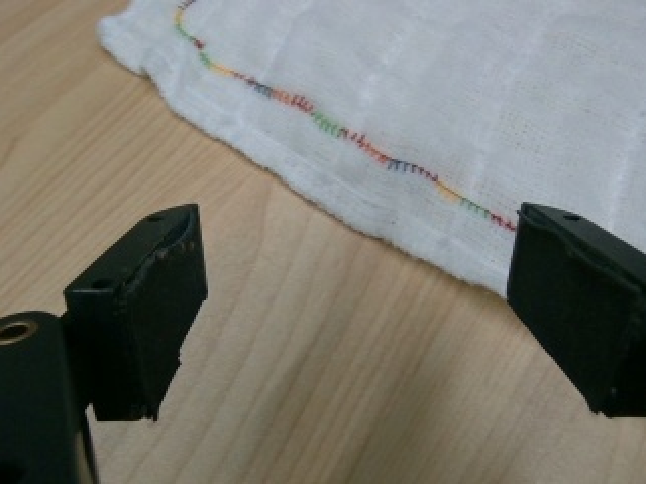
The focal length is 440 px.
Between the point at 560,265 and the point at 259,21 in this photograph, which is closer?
the point at 560,265

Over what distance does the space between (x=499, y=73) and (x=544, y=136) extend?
0.035m

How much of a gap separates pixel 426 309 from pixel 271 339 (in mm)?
50

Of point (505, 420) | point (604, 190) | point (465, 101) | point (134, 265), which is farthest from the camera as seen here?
point (465, 101)

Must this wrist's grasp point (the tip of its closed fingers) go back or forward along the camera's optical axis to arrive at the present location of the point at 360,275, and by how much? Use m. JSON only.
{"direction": "forward", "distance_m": 0.037}

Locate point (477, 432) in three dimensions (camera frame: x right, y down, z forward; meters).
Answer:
(0.043, 0.053, 0.121)

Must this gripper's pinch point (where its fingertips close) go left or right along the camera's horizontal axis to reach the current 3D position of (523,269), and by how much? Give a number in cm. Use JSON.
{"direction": "right", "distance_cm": 3.8}

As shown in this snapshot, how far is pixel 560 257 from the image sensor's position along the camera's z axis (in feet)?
0.278

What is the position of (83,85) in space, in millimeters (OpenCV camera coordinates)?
(-105, -69, 194)

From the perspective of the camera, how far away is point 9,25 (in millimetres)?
217

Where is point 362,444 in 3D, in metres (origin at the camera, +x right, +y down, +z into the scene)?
(0.011, 0.057, 0.122)

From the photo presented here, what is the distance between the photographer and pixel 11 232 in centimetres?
16.1

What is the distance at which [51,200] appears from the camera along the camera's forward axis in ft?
0.546

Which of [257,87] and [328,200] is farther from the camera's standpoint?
[257,87]

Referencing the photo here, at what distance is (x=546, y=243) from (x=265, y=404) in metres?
0.088

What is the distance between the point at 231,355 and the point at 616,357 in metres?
0.101

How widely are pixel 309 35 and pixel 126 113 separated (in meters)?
0.088

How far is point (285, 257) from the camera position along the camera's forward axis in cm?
14.9

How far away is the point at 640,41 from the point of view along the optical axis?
7.27 inches

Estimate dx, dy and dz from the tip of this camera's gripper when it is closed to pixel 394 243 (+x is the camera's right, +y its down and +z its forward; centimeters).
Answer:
(1.8, 0.5, 4.1)

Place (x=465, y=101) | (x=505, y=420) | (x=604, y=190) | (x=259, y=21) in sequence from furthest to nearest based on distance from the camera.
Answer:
(x=259, y=21), (x=465, y=101), (x=604, y=190), (x=505, y=420)

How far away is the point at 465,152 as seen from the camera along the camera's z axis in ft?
0.537

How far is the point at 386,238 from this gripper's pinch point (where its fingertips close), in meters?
0.045

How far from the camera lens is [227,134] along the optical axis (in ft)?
0.574

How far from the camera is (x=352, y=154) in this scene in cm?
16.7

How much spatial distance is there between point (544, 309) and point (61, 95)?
205mm

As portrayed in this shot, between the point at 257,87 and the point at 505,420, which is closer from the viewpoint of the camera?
the point at 505,420
